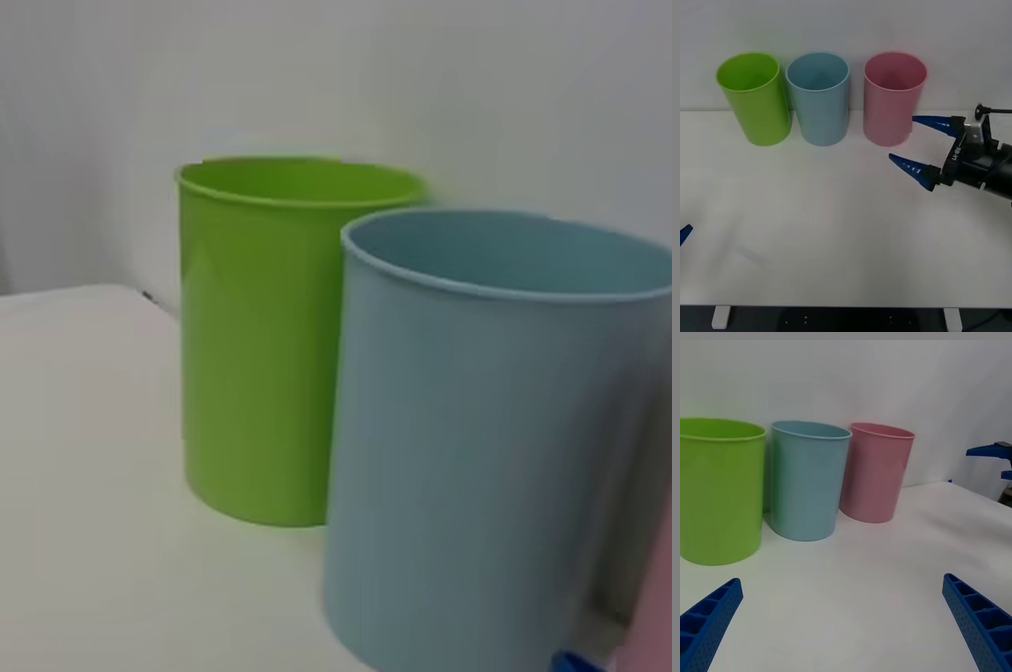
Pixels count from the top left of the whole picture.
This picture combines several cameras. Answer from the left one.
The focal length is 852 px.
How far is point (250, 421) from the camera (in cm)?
56.0
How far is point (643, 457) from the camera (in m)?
0.474
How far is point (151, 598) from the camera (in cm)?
51.5
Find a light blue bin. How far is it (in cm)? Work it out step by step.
Location: (486, 464)
Opposite edges: (333, 445), (628, 462)
Apparent size = sqrt((628 - 333)^2 + (462 - 445)^2) = 295 px
Actual size: about 14.4 cm
Distance = focal length * actual size / apparent size = 852 * 14.4 / 295 = 41.6 cm
